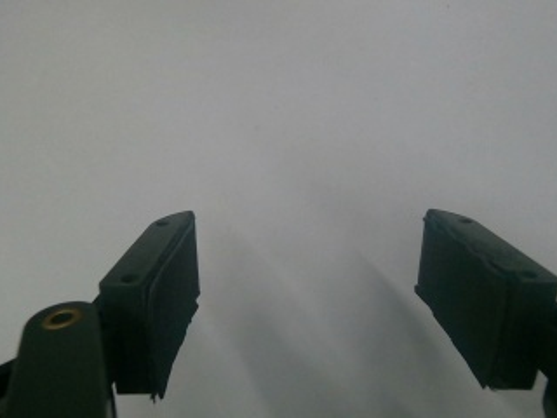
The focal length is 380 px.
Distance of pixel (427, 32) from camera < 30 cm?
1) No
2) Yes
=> 2
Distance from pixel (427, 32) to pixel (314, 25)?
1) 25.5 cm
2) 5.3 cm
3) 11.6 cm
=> 2
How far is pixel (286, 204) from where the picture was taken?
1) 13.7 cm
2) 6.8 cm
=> 1
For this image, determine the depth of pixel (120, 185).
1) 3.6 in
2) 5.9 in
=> 2
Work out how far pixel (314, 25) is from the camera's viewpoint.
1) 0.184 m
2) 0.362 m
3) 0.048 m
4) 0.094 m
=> 1
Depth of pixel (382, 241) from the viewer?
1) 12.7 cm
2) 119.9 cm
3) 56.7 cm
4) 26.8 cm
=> 1
